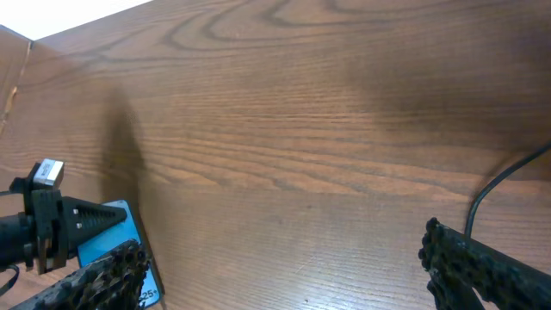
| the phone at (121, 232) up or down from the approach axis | down |
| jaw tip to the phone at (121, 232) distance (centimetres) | 35.1 |
